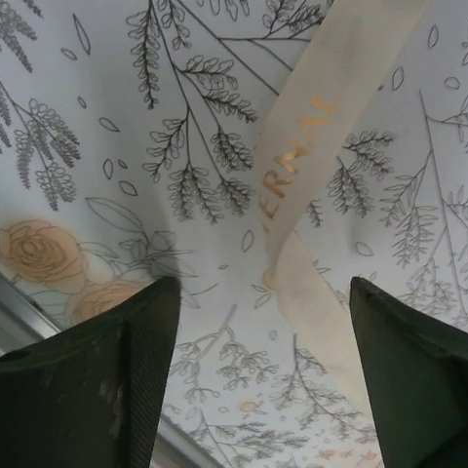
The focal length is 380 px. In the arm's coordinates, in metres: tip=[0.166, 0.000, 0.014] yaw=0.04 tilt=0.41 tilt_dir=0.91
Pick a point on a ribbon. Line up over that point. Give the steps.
Ribbon: pixel (292, 196)
Where the gripper would land: (257, 269)
Offset right in the picture: about 0.013 m
Offset up in the picture: about 0.033 m
Picture right, in the arm's axes = (cos(yaw), sin(yaw)) = (cos(0.04), sin(0.04)) = (0.999, 0.040)
Picture up, in the arm's axes = (-sin(yaw), cos(yaw)) = (-0.040, 0.999)
Move = offset right * picture right + offset up * picture up = 0.013 * (0.999, 0.040) + 0.033 * (-0.040, 0.999) = (0.012, 0.033) m
New position = tip + move = (0.166, 0.000) + (0.012, 0.033) = (0.178, 0.033) m
Distance to move = sqrt(0.012^2 + 0.033^2) = 0.035 m
Lined up before the move (within 0.02 m)? 0.035 >= 0.02, so no
